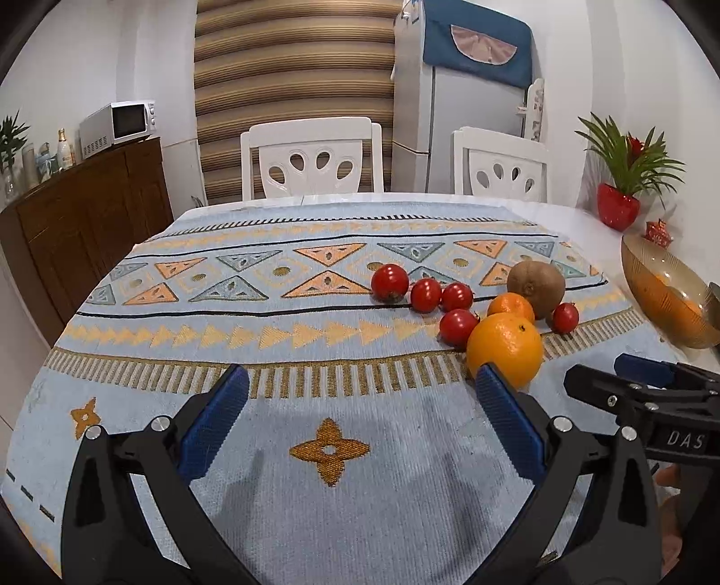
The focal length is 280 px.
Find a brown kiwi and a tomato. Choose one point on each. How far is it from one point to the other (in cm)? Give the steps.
Brown kiwi: at (538, 281), depth ≈ 21.4 cm
Tomato: at (391, 283), depth ≈ 23.7 cm
Gap in the image plane ≈ 13.4 cm
Depth gap = 23.7 - 21.4 = 2.3 cm
Straight-line distance = sqrt(gap in the image plane^2 + depth gap^2) = sqrt(13.4^2 + 2.3^2) = 13.6 cm
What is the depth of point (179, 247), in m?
0.338
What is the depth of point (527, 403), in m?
0.075
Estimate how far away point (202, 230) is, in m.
0.382
